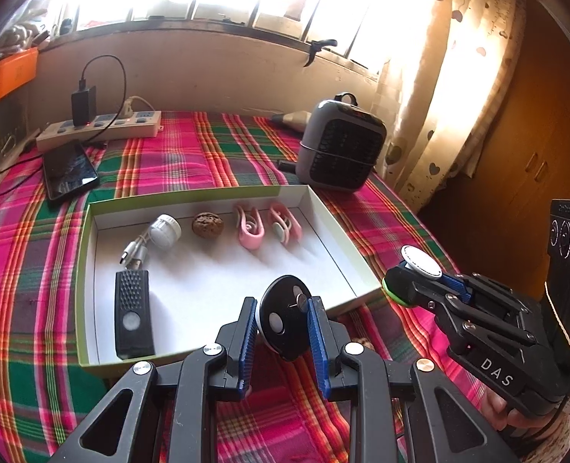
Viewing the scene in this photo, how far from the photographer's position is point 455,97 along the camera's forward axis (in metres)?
0.577

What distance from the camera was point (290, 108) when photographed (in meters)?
0.567

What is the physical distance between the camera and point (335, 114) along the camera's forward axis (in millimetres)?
271

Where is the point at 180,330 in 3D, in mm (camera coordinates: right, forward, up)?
(-77, 152, -72)

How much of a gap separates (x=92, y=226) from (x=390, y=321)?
310 millimetres

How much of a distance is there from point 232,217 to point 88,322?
17.7cm

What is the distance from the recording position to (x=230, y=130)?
1.402 feet

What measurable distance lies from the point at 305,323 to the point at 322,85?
0.625 meters

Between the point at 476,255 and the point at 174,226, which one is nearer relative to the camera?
the point at 174,226

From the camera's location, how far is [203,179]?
0.937 ft

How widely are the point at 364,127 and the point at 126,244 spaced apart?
314 mm

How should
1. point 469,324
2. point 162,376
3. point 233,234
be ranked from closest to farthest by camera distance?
point 162,376, point 469,324, point 233,234

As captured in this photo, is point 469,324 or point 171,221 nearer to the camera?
point 469,324

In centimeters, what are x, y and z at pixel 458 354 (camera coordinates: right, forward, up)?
(8.6, 8.1, -5.9)

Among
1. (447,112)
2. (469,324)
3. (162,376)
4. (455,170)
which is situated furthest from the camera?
(455,170)

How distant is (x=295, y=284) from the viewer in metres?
0.121

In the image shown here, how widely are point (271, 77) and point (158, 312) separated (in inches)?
21.86

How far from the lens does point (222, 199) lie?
235 mm

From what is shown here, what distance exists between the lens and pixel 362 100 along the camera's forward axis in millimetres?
616

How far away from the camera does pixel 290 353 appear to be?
0.105m

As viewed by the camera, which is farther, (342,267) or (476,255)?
(476,255)

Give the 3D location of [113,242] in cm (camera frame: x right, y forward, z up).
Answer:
(-16.2, 17.9, -0.8)

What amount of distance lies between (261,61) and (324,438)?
0.649m
